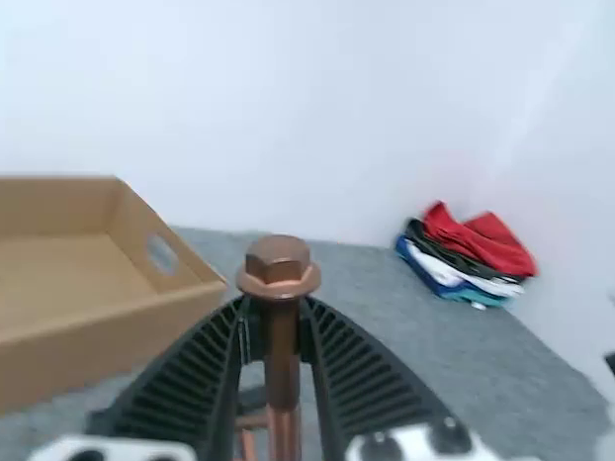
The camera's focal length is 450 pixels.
The distance between the lens and the surface at x=396, y=269 is 28.2 in.
The surface at x=544, y=367 appears at a camera distance of 24.7 in.
Ranking the surface at x=353, y=373 and the surface at x=339, y=247 by depth, the farther comes out as the surface at x=339, y=247.
The camera is separated from the surface at x=248, y=396 by 13.5 in.
In camera coordinates, the surface at x=518, y=225 has a depth of 29.5 in.
